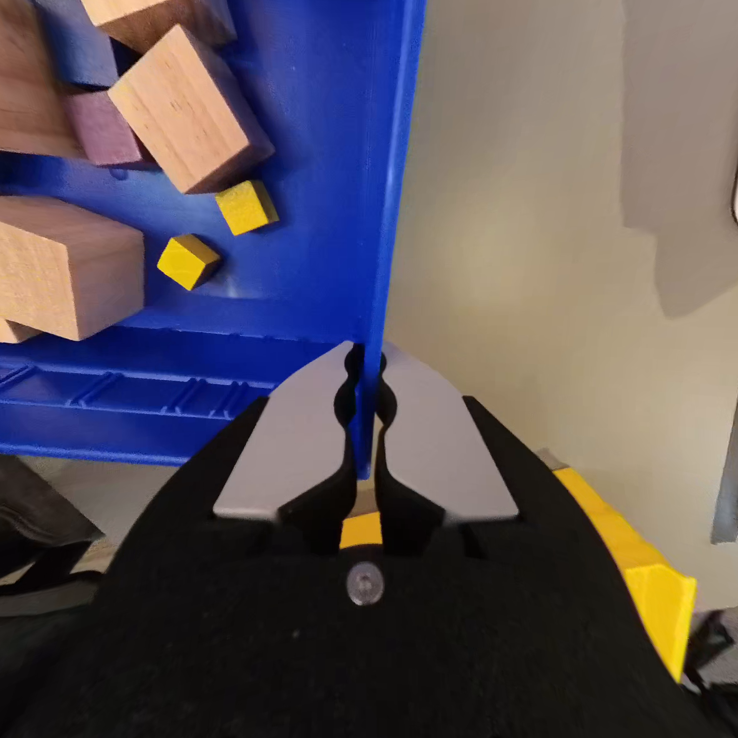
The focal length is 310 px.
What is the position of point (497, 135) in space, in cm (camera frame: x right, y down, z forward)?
(6.9, -12.5, 16.6)

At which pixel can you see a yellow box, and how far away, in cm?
(647, 591), 20.7 cm

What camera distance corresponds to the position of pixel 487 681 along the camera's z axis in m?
0.040

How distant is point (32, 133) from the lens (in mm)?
130

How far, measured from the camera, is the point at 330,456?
0.075m

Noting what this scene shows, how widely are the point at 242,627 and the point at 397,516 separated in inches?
1.48

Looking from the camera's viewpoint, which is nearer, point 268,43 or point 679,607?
point 268,43

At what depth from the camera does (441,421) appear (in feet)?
0.281

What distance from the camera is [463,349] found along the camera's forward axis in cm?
22.3

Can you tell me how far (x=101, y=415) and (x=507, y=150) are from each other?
25.0 cm

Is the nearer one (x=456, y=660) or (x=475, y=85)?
(x=456, y=660)

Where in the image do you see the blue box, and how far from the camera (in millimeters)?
[319, 120], 152 millimeters

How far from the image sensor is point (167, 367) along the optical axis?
0.174 m

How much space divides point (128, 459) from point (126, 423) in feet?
0.067

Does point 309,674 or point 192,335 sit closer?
point 309,674

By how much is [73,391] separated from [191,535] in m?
0.155

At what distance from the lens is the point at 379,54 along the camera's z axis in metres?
0.135

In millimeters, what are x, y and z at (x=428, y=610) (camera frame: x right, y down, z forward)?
(9, 36, 46)

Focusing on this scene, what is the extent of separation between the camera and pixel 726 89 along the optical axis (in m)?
0.157
